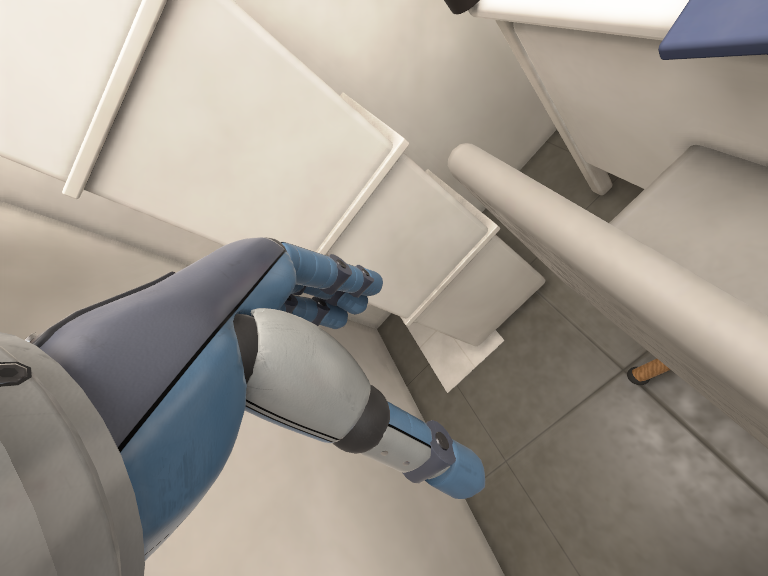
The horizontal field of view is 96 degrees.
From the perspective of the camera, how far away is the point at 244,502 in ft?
2.236

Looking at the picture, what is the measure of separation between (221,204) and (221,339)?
2.021ft

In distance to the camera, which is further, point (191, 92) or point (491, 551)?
point (491, 551)

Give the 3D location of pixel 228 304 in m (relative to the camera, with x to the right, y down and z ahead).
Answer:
(-0.035, 0.004, 0.077)

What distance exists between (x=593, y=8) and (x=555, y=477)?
108.5cm

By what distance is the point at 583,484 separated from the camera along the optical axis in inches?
36.95

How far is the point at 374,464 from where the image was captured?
99.3 centimetres

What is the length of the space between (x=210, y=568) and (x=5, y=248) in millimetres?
802

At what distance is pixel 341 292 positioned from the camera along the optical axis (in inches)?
7.11

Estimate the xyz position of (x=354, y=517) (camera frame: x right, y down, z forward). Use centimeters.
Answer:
(-7.1, 54.8, 81.8)

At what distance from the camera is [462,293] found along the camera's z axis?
1039 millimetres

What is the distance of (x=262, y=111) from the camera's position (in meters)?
0.541

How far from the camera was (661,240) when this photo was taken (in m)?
0.558

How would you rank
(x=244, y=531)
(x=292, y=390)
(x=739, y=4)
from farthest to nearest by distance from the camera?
(x=244, y=531)
(x=739, y=4)
(x=292, y=390)

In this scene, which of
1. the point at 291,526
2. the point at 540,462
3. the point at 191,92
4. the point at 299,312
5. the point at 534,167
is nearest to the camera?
the point at 299,312

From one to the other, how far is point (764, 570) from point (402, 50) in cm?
146.4

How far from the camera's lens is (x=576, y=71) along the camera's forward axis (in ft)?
2.102

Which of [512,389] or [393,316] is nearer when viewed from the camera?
[512,389]

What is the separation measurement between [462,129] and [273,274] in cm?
126.9

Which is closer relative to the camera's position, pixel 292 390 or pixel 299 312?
pixel 292 390

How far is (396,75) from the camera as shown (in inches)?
39.69

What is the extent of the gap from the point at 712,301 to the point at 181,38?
62.2 centimetres

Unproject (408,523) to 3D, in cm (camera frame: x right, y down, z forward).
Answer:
(6.5, 62.7, 91.1)
